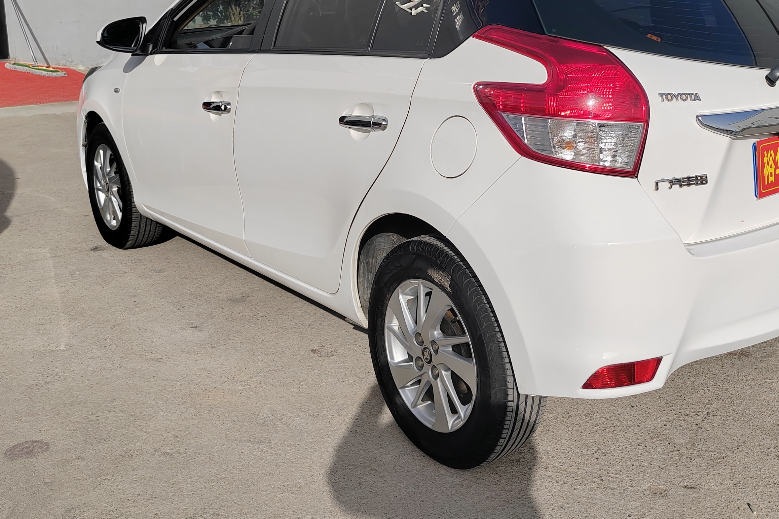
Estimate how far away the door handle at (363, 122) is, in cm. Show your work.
Endpoints: (338, 122), (387, 123)
Physical span ≈ 13.3 cm
Apparent span = √((387 − 338)² + (123 − 122)²) = 49 px
Focal length ≈ 940 px
Depth = focal length × physical span ÷ apparent span = 940 × 13.3 ÷ 49 = 255.1 cm
